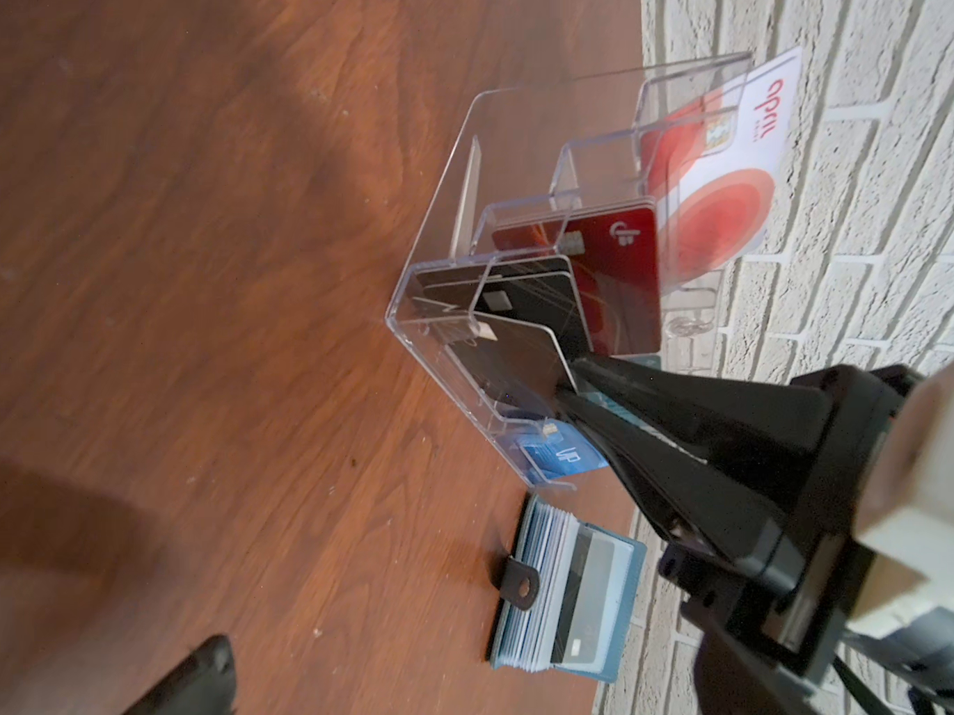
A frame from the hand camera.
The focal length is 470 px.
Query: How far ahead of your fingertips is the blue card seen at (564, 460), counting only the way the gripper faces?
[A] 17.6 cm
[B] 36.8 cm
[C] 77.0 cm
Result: A
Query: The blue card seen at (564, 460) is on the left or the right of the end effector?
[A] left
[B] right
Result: B
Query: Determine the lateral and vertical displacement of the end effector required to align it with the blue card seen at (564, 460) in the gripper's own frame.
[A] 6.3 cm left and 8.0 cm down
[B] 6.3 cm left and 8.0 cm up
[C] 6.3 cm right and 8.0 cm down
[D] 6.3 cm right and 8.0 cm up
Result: C
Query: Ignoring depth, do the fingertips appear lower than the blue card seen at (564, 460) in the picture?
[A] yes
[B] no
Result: A
